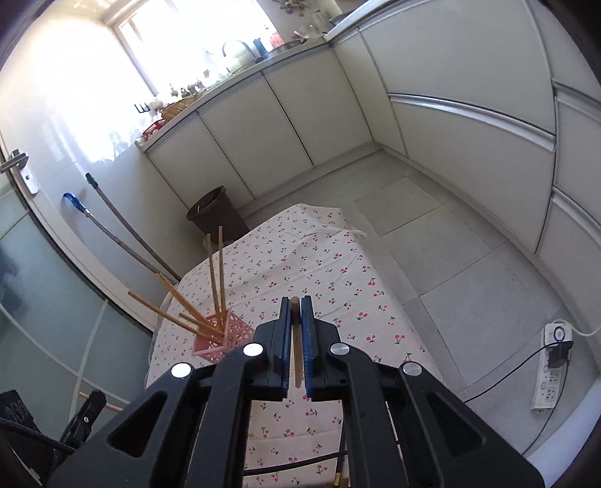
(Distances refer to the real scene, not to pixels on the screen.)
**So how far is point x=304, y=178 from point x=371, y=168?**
40.4 cm

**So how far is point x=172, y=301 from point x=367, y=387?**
75.3 cm

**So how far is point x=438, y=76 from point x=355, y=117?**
78.4 cm

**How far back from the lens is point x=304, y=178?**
134.8 cm

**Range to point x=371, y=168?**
118.8 cm

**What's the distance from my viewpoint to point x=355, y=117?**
114.0 cm

